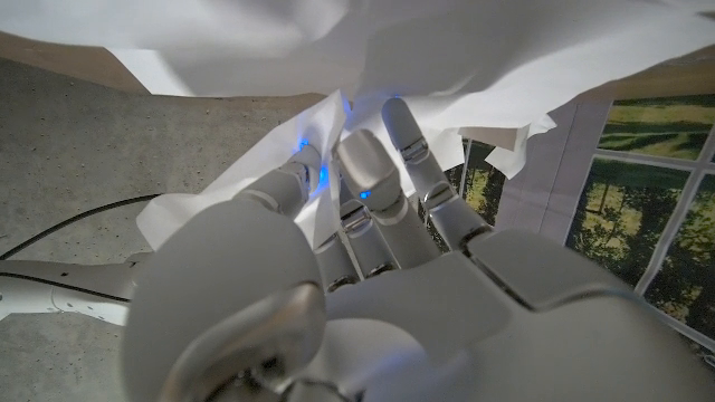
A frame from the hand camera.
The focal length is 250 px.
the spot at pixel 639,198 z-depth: 38.7 centimeters.
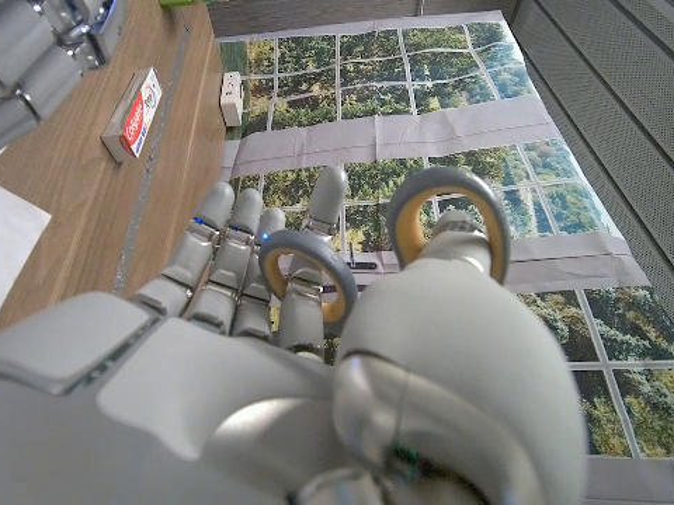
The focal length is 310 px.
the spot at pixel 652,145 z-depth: 131.4 centimeters.
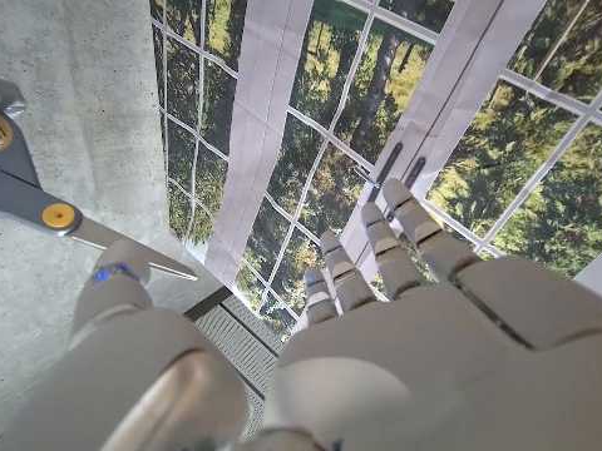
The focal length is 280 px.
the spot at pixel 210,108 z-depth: 75.0 centimeters.
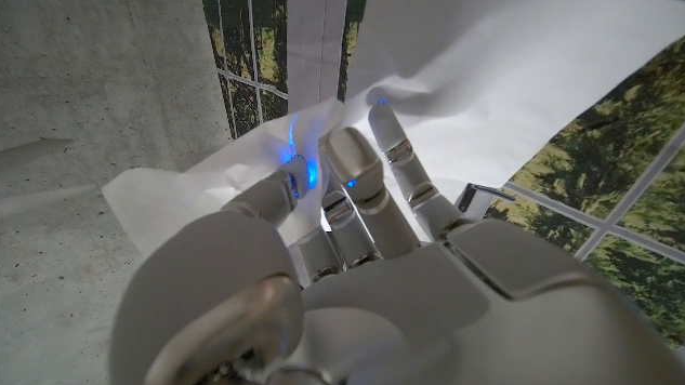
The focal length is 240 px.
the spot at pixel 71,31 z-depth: 52.5 centimeters.
